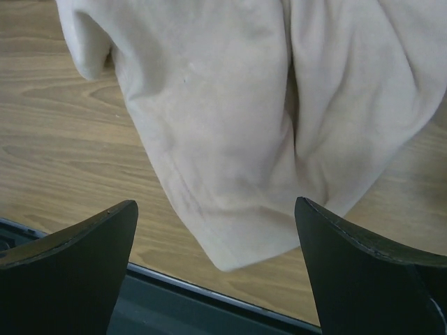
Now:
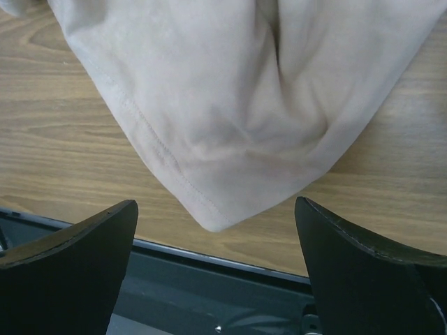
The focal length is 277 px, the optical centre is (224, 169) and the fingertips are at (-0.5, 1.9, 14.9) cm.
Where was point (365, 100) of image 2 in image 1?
[359, 182]
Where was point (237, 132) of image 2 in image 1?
[255, 192]
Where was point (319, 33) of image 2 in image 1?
[328, 132]
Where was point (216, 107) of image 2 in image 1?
[241, 171]
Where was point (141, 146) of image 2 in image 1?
[171, 191]
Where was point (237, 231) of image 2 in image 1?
[243, 272]
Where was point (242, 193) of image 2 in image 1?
[253, 240]
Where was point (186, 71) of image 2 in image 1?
[221, 141]
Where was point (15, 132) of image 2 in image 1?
[55, 162]
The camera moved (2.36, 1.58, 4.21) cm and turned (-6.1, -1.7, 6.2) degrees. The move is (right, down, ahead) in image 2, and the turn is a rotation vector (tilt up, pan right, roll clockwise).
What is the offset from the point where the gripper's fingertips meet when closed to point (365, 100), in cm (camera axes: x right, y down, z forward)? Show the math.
Match in image 1: (359, 182)
Lens distortion: small
Corrected for the turn = (359, 182) rotated by (6.1, 1.7, -6.2) degrees = (369, 137)
Parallax in y = 137 - 100 = 37 px
Pixels from centre = 137 - 169 = -32 px
Depth = (focal length * move down - pixels from centre * move ahead) / parallax = (277 * 1.58 - (-32) * 4.21) / 37 = (437.66 - (-134.72)) / 37 = 572.38 / 37 = 15.5 cm
Right of the camera = (x - centre x) * depth / focal length = (365 - 224) * 15.5 / 277 = 7.9 cm
Down from the camera = (y - centre y) * depth / focal length = (100 - 169) * 15.5 / 277 = -3.9 cm
Offset = (right, down, depth) - fingertips = (7.9, -3.9, 15.5) - (-0.5, 1.9, 14.9) = (8.4, -5.8, 0.6) cm
Would the fingertips close on that exact spot? no
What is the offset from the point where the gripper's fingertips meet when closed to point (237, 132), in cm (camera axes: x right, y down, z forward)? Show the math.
Match in image 1: (255, 192)
Lens distortion: small
Corrected for the turn = (255, 192) rotated by (6.1, 1.7, -6.2) degrees = (264, 159)
Parallax in x = 264 - 237 = 27 px
Pixels from centre = 264 - 224 = 40 px
Depth = (focal length * move right - pixels from centre * move ahead) / parallax = (277 * 2.36 - 40 * 4.21) / 27 = (653.72 - 168.4) / 27 = 485.32 / 27 = 18.0 cm
Right of the camera = (x - centre x) * depth / focal length = (237 - 224) * 18.0 / 277 = 0.8 cm
Down from the camera = (y - centre y) * depth / focal length = (132 - 169) * 18.0 / 277 = -2.4 cm
Offset = (right, down, depth) - fingertips = (0.8, -2.4, 18.0) - (-0.5, 1.9, 14.9) = (1.3, -4.3, 3.1) cm
Would the fingertips close on that exact spot? no
